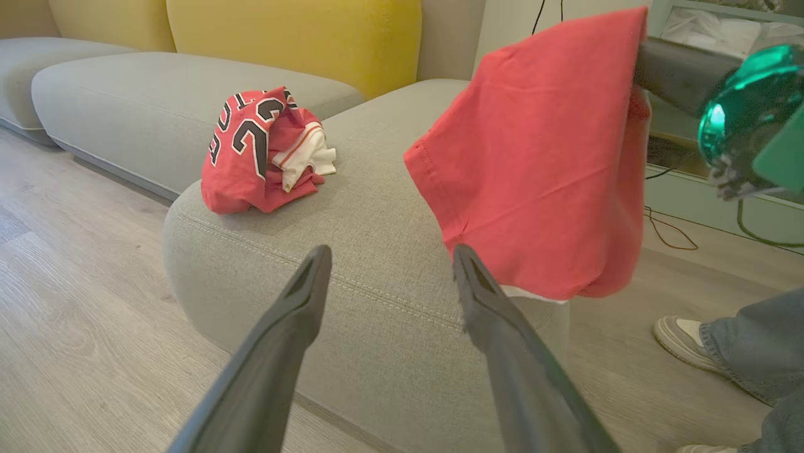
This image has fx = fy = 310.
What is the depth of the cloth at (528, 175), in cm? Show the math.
Real span ~ 14.9 cm
Opposite edges: (524, 40), (532, 297)
Apparent span = sqrt((532 - 524)**2 + (297 - 40)**2) = 257 px
Distance from the camera = focal length * real span / apparent span = 310 * 14.9 / 257 = 18.0 cm
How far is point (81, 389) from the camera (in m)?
0.514
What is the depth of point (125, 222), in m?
0.893
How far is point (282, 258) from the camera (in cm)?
34.8
